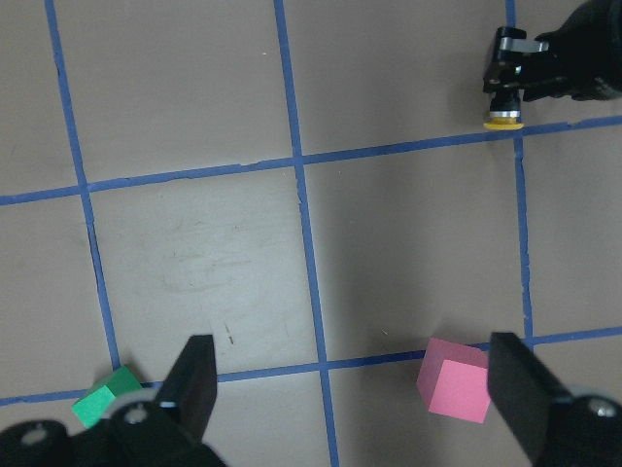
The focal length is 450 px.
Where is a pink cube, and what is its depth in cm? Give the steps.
Pixel: (454, 369)
Edges: (448, 415), (464, 345)
Size in pixels = sqrt((464 - 448)**2 + (415 - 345)**2) = 72 px
Physical size ~ 7.7 cm
Depth = focal length * physical size / size in pixels = 450 * 7.7 / 72 = 48.1 cm
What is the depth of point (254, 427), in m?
0.54
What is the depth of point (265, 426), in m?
0.54
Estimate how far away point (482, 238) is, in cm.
50.5
